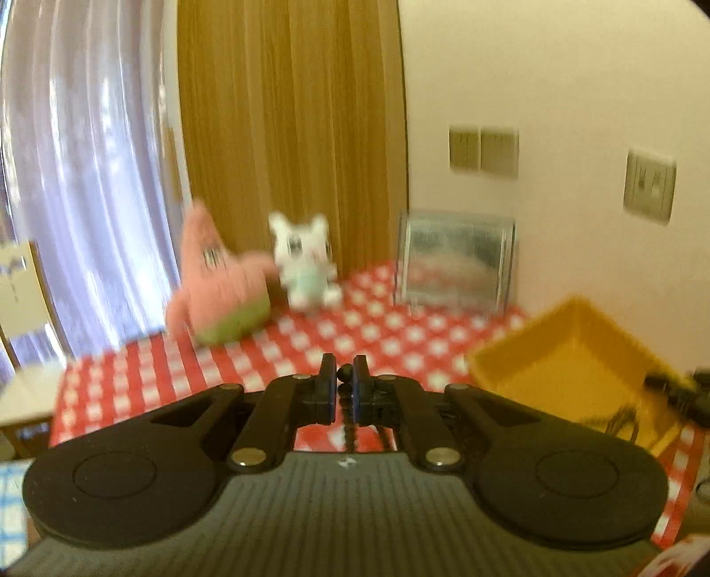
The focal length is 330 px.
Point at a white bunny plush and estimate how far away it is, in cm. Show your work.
Position in the image: (301, 251)
Endpoints: (297, 225), (314, 306)
Size in pixels = √((314 - 297)² + (306 - 225)²) = 83 px
True size ≈ 15.7 cm
Depth = focal length × true size / size in pixels = 330 × 15.7 / 83 = 62.4 cm
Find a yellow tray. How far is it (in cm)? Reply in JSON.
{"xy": [570, 365], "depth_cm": 38.4}
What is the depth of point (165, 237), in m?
1.241
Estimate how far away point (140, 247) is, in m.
1.201
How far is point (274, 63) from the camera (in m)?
0.513
